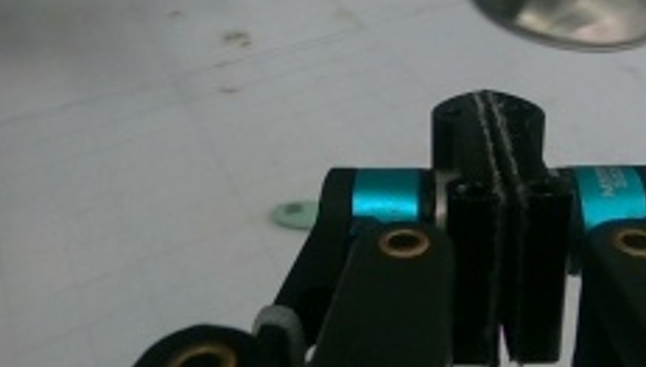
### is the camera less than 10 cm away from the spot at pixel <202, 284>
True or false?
false

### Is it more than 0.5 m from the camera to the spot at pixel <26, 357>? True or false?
false

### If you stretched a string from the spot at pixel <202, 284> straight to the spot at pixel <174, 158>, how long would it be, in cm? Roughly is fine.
~8 cm

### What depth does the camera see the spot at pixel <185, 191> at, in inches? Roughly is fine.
~12 in

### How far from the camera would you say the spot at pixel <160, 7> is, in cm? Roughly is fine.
~42 cm

